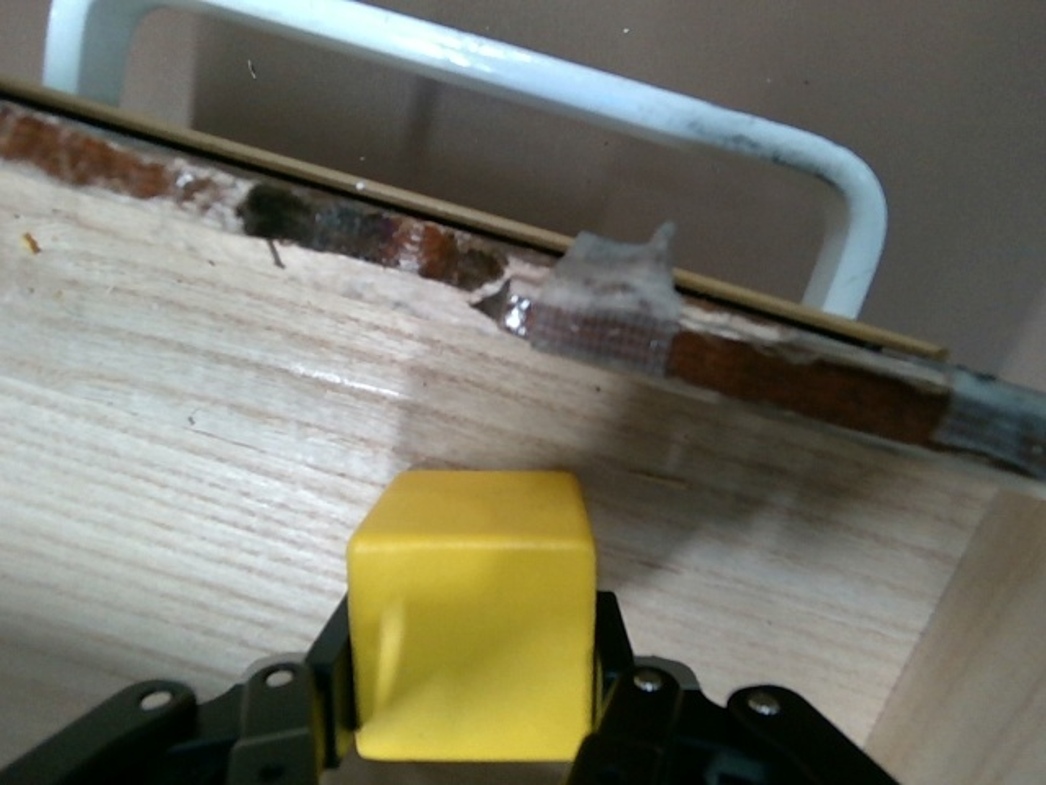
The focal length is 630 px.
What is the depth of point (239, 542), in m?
0.186
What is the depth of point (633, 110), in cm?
11.7
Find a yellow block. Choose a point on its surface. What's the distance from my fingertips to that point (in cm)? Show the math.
Where the fingertips would meet: at (485, 625), depth ≈ 16.4 cm
Yellow block: at (469, 563), depth ≈ 12.2 cm
Forward = object depth - fingertip depth = 12.2 - 16.4 = -4.2 cm
Right of the fingertips ≈ 0.0 cm
Down from the fingertips ≈ -2.7 cm
Total distance = √(forward² + right² + down²) = √((-4.2)² + 0.0² + (-2.7)²) = 5.0 cm
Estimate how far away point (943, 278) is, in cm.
26.1
